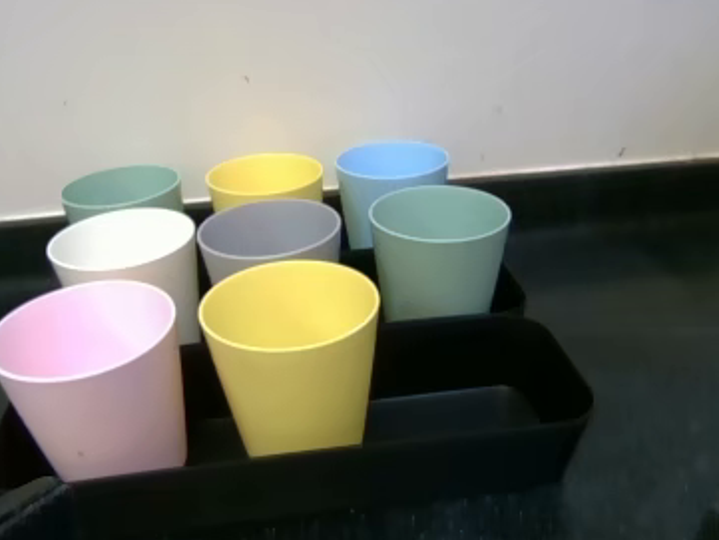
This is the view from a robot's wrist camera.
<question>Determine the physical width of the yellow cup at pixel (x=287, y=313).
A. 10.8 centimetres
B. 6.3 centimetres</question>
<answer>B. 6.3 centimetres</answer>
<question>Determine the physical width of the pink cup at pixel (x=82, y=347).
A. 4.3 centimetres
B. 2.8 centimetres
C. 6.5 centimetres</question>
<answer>C. 6.5 centimetres</answer>
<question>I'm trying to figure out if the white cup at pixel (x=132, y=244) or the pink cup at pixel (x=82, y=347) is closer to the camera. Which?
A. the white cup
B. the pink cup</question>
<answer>B. the pink cup</answer>
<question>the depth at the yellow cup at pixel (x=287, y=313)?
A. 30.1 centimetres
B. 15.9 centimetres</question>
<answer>A. 30.1 centimetres</answer>
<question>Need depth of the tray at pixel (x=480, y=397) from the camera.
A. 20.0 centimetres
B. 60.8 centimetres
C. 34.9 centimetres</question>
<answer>C. 34.9 centimetres</answer>
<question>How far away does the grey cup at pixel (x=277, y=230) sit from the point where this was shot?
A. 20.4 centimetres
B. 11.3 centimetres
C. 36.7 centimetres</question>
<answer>C. 36.7 centimetres</answer>
